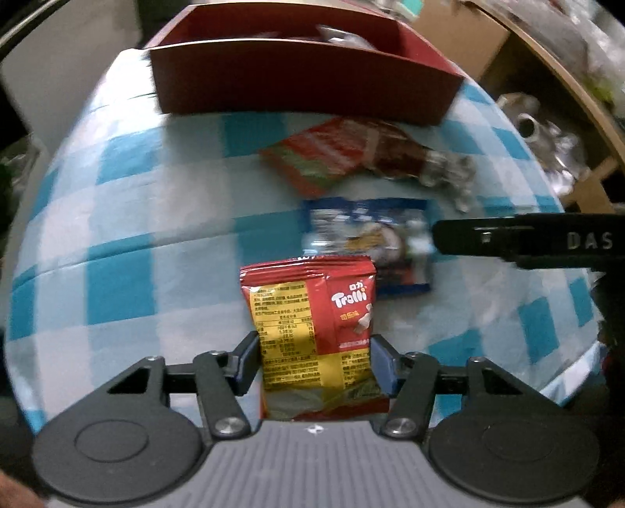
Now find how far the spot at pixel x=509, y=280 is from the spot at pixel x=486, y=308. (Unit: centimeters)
Best guess: 4.4 cm.

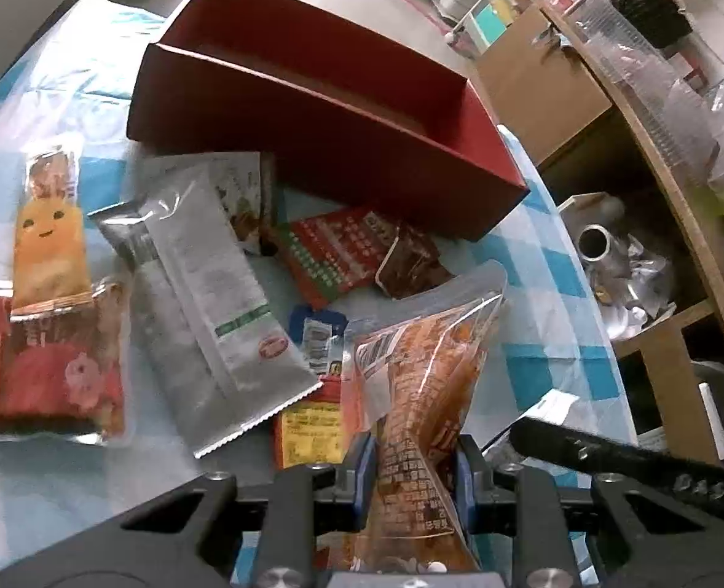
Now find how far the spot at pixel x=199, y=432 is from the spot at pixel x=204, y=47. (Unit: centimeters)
Best guess: 33.0 cm.

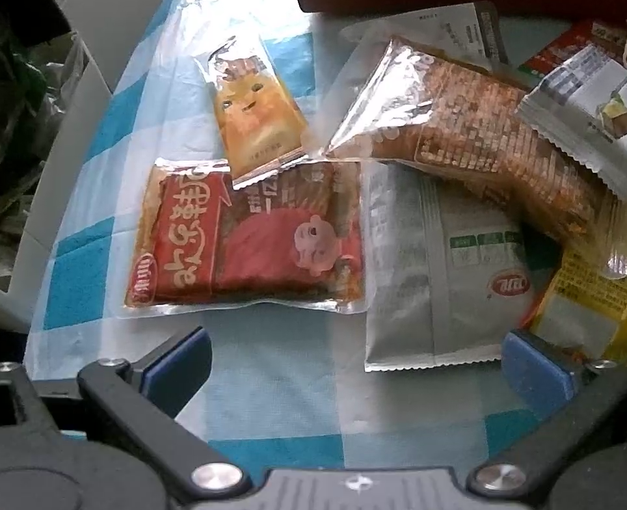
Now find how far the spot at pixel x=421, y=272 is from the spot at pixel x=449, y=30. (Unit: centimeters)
Best guess: 11.1 cm.

